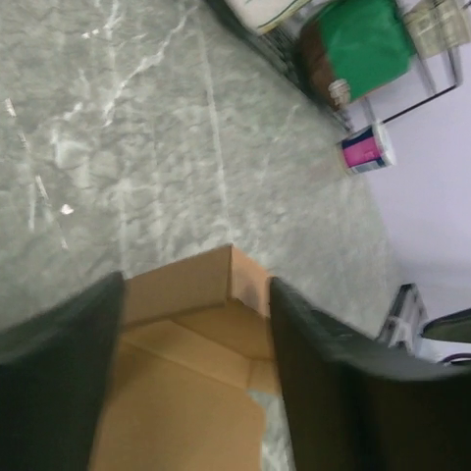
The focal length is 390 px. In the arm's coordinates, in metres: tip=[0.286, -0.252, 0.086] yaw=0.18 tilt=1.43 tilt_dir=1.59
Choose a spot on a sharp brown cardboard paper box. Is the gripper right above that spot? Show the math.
Sharp brown cardboard paper box: at (182, 412)
Where the gripper would land: (134, 302)
Gap right in the image ≈ 0.069 m
Gap up in the image ≈ -0.041 m
Image right, in the arm's axes = (cos(yaw), sin(yaw)) = (cos(0.18), sin(0.18)) = (0.984, 0.179)
Image up, in the arm's axes = (-sin(yaw), cos(yaw)) = (-0.179, 0.984)
Move = gap right · image right + gap up · image up = 0.069 · (0.984, 0.179) + (-0.041) · (-0.179, 0.984) = (0.075, -0.028) m
Goal = tip + move = (0.286, -0.252) + (0.075, -0.028) = (0.361, -0.280) m
Distance to move = √(0.075² + (-0.028)²) = 0.080 m
Lined up (within 0.02 m)? 0.080 ≥ 0.02, so no
